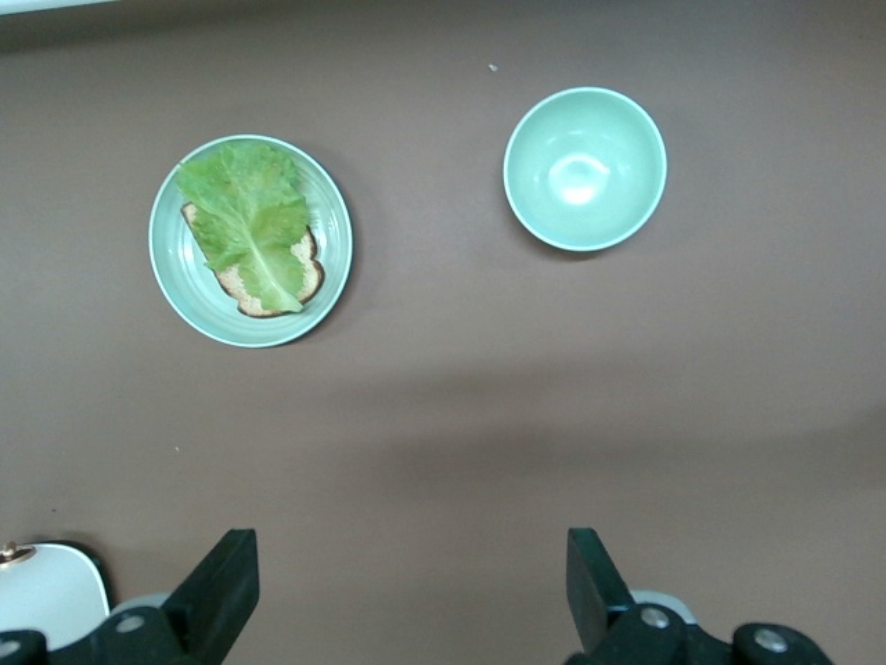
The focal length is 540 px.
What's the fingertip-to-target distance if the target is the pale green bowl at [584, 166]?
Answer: Distance is 41.3 cm.
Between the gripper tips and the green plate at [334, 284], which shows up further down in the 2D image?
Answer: The gripper tips are further down in the 2D image.
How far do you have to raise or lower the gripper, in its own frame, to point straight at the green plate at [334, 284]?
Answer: Around 8.3 cm up, I think.
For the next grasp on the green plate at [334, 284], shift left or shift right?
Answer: From what I can see, left.
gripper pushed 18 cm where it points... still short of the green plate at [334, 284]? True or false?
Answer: True.
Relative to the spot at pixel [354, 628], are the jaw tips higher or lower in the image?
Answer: The jaw tips are higher in the image.
